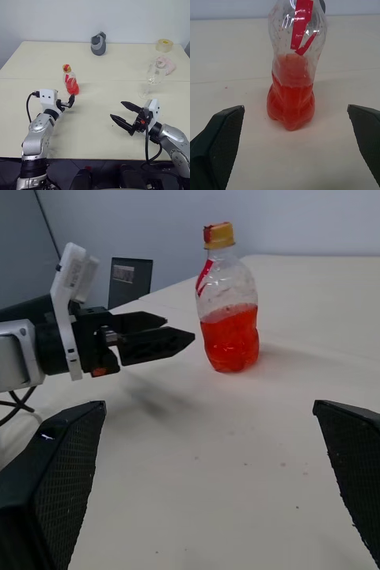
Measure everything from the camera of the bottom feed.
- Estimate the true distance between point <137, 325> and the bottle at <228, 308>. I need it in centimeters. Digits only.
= 9.9
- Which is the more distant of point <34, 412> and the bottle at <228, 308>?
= point <34, 412>
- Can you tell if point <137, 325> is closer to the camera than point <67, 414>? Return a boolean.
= False
